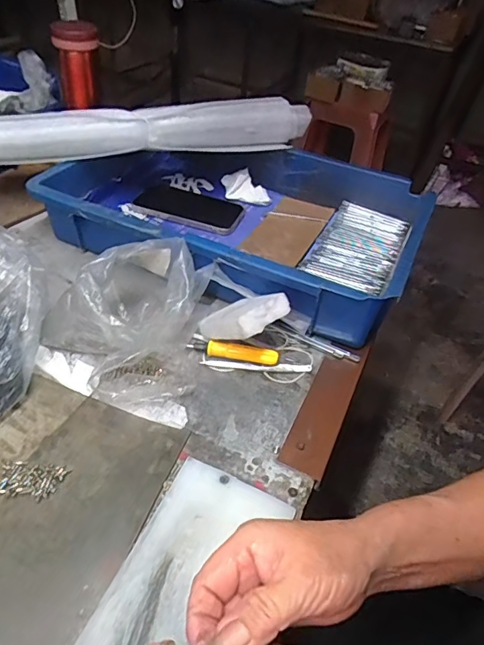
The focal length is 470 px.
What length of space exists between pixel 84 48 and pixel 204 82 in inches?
73.92

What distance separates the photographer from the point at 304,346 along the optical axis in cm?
48.4

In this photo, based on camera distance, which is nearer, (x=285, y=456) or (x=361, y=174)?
(x=285, y=456)

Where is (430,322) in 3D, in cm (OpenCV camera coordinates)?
(62.0, -0.1, 155.3)

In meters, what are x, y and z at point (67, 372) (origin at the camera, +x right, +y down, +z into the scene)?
(-0.162, 0.046, 0.436)

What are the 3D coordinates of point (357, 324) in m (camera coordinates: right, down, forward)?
(0.116, 0.002, 0.472)

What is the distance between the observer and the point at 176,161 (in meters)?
0.726

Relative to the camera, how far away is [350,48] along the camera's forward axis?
1474 millimetres

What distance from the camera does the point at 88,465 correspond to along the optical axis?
37.0 cm

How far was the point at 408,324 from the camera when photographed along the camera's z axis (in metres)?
1.565

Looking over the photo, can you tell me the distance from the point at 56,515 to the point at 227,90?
2262 mm

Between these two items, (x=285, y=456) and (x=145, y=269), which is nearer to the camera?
(x=285, y=456)

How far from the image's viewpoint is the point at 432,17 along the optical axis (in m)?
1.404

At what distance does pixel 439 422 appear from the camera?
116.8 centimetres

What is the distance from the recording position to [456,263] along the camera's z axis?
170.3 centimetres

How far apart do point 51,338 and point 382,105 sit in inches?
52.29

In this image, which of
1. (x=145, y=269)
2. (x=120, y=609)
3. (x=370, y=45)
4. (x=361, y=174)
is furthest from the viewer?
(x=370, y=45)

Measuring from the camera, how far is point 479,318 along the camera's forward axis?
1.519 meters

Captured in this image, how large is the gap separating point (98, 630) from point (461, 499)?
24.2cm

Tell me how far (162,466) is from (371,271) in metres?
0.344

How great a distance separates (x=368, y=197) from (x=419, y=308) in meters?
1.000

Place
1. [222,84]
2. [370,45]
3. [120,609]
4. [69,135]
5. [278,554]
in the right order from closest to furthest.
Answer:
[278,554]
[120,609]
[69,135]
[370,45]
[222,84]
